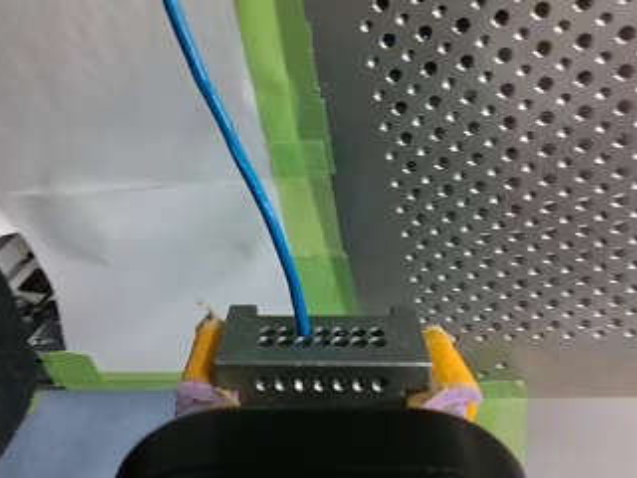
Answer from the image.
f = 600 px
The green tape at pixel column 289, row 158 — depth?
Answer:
~39.8 centimetres.
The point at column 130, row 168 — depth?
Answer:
~44.7 centimetres.
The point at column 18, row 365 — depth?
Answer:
~58.6 centimetres.
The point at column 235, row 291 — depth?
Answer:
~48.3 centimetres.
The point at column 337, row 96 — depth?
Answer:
~36.6 centimetres.
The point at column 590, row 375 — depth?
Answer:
~45.1 centimetres.
